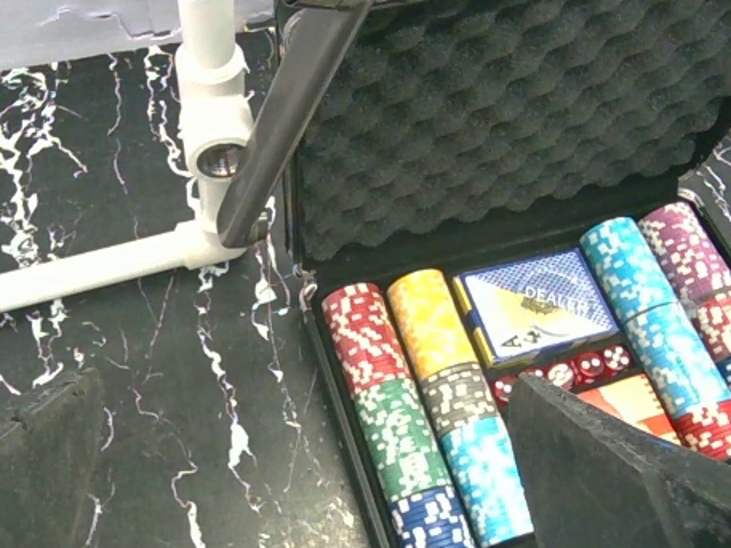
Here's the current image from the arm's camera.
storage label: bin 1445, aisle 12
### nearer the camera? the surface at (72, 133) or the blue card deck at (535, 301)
the blue card deck at (535, 301)

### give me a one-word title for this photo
poker

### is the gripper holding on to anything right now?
no, it doesn't look like it's holding anything.

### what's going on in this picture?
an open black case with foam in the lid holds stacks of colorful poker chips, cards and red dice, sitting on a dark surface with white marble-like streaks next to some white piping.

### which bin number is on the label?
bin 1445

